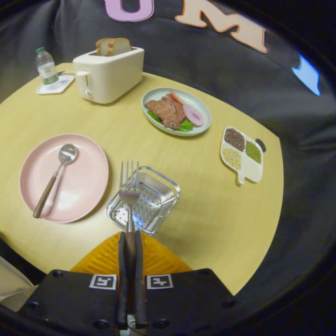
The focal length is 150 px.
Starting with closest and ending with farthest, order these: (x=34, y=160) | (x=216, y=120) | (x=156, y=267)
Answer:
(x=156, y=267), (x=34, y=160), (x=216, y=120)

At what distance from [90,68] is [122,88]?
0.414 feet

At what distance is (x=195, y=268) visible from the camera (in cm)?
26.0

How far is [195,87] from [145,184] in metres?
0.576

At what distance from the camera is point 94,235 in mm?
244

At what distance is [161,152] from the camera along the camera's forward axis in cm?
35.4

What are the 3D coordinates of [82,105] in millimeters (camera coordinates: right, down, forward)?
(-240, -221, 366)

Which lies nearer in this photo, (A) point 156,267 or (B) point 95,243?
(A) point 156,267

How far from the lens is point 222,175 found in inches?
14.42

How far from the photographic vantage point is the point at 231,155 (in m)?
0.380

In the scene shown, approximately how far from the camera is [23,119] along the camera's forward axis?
29.9cm

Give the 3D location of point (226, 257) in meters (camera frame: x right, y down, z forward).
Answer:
(0.155, 0.235, 0.284)

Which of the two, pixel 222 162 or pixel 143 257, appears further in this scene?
pixel 222 162

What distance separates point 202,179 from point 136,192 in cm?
20.7

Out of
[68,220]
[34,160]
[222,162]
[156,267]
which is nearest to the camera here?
[156,267]

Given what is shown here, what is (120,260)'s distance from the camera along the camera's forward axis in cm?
8.1

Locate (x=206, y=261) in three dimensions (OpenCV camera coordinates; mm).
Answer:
(102, 232, 272)

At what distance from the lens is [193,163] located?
1.189ft

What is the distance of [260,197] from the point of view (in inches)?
14.51

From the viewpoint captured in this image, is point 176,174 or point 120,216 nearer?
point 120,216

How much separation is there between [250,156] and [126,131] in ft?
1.143

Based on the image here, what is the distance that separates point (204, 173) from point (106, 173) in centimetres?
22.0

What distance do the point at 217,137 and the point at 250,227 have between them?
0.959 feet
